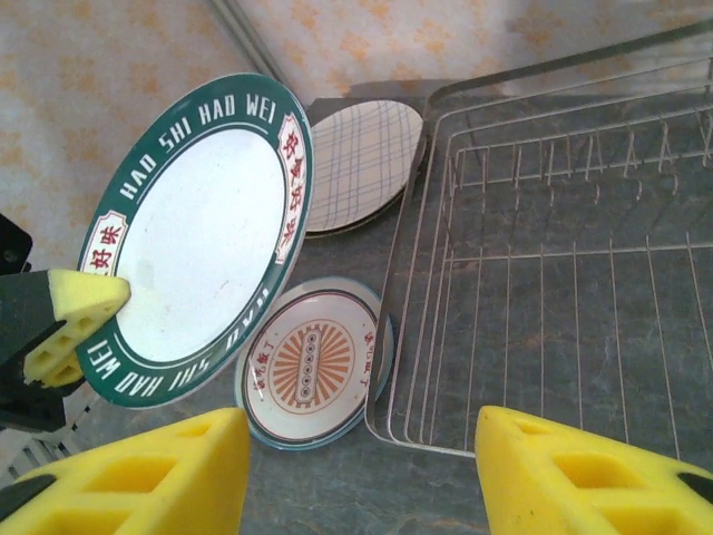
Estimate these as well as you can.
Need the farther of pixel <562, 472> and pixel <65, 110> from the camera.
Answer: Pixel <65, 110>
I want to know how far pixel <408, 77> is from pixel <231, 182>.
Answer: ~534 millimeters
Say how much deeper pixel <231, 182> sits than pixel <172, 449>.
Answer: ~165 millimeters
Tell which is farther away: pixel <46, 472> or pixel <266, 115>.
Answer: Pixel <266, 115>
